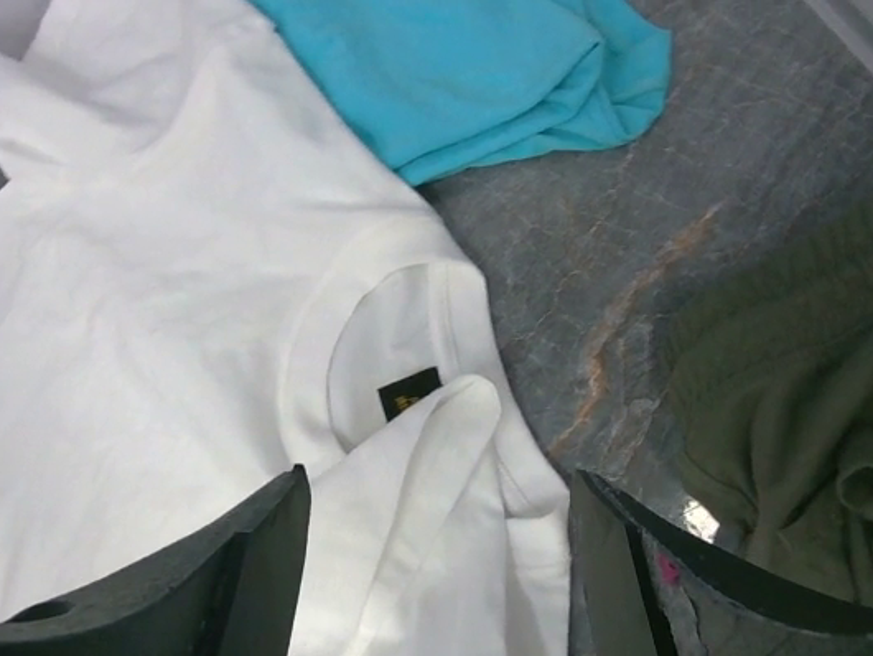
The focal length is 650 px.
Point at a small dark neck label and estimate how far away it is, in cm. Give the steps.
Pixel: (407, 398)
Edges: (382, 405), (439, 381)
Apparent size = √((439 − 382)² + (405 − 381)²) = 62 px
True size ≈ 3.2 cm
Depth = focal length × true size / apparent size = 650 × 3.2 / 62 = 33.5 cm
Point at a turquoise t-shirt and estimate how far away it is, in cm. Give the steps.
Pixel: (468, 66)
Edges: (323, 93), (666, 93)
Apparent size = 666 − 323 = 343 px
True size ≈ 17.6 cm
Depth = focal length × true size / apparent size = 650 × 17.6 / 343 = 33.4 cm
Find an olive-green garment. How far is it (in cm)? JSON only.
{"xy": [847, 412], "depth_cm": 21.8}
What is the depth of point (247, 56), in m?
0.342
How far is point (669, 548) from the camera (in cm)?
9.6
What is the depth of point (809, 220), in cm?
29.0
